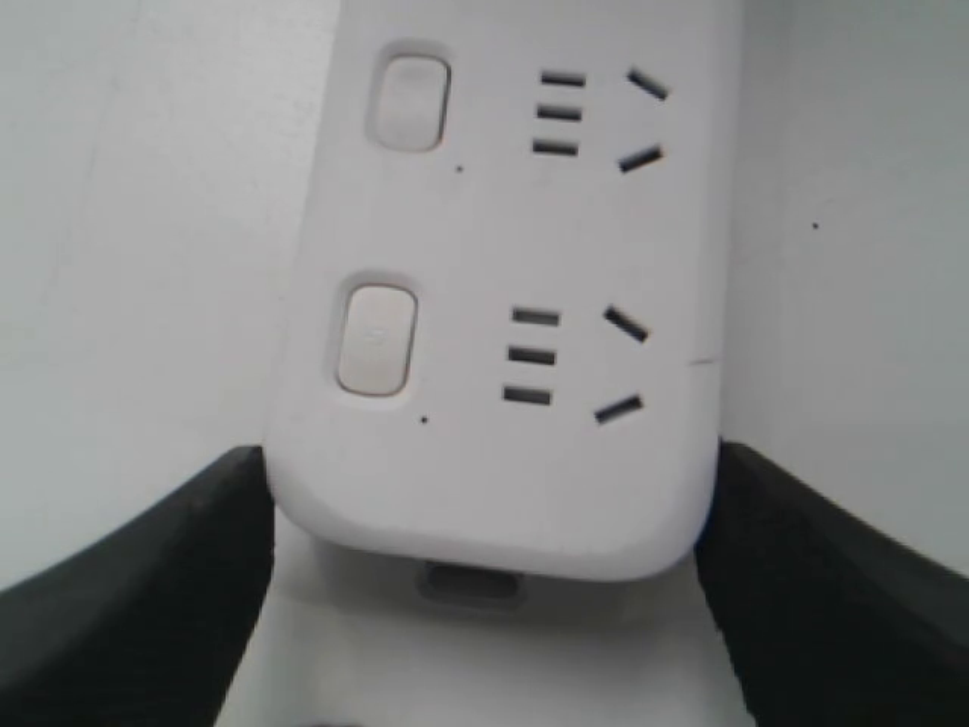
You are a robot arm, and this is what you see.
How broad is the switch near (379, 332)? I'd estimate 1.0 cm.
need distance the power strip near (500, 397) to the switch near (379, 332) 2.1 cm or so.
